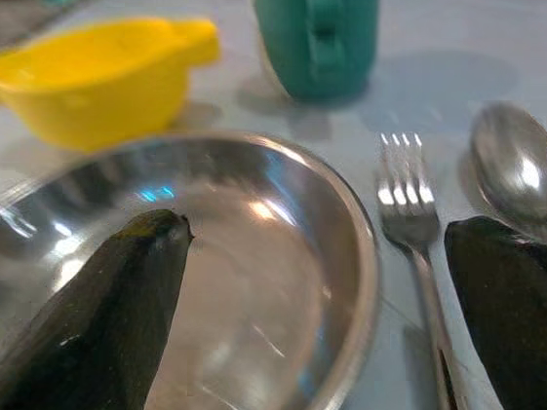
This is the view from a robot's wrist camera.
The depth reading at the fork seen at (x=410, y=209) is 16.2 centimetres.
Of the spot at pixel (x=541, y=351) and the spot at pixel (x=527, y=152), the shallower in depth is the spot at pixel (x=541, y=351).
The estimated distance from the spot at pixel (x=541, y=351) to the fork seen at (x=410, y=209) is 10.2 centimetres.
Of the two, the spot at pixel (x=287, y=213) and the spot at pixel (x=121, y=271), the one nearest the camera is the spot at pixel (x=121, y=271).
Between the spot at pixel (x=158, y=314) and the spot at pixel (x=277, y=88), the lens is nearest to the spot at pixel (x=158, y=314).
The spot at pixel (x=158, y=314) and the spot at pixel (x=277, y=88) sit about 20.8 centimetres from each other.
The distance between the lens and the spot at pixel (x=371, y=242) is 12.4 centimetres.
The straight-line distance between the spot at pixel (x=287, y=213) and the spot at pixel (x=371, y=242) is 4.8 centimetres.
